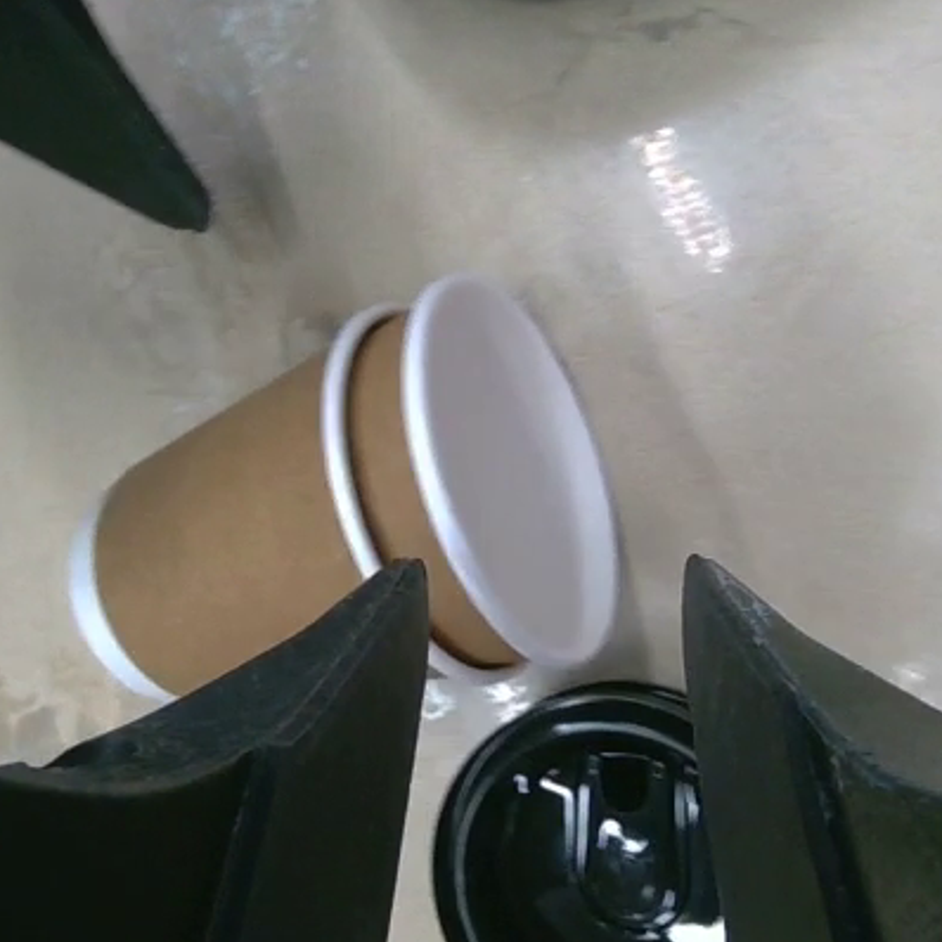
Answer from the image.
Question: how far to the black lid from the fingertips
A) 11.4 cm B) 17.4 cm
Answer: A)

